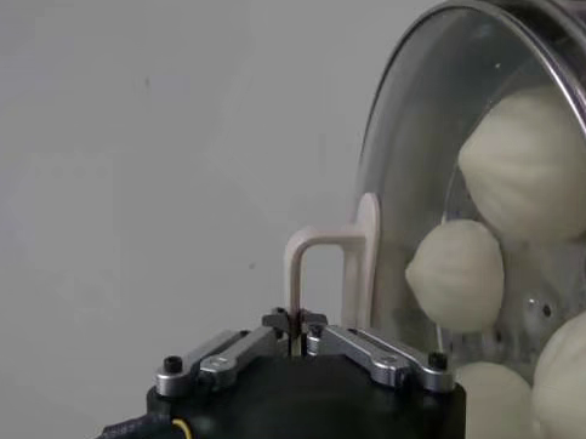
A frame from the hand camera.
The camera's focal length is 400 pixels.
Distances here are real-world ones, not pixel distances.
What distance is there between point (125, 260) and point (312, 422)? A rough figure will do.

45 centimeters

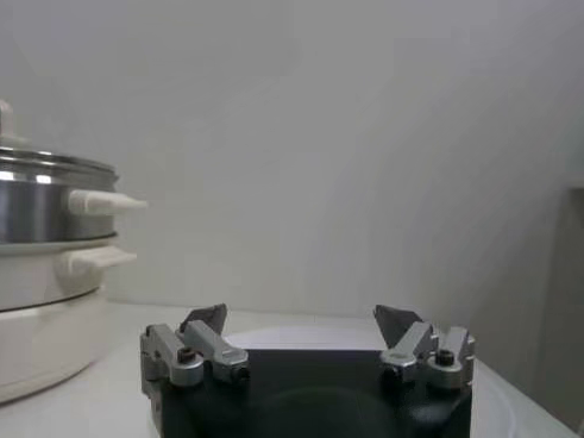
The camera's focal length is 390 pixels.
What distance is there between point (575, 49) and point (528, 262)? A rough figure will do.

41 centimeters

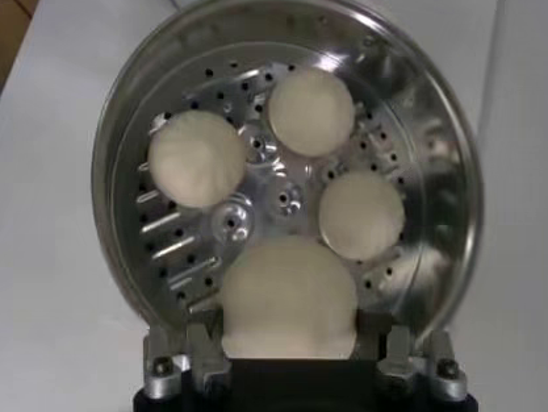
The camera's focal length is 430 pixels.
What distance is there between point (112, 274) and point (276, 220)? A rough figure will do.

15 centimeters

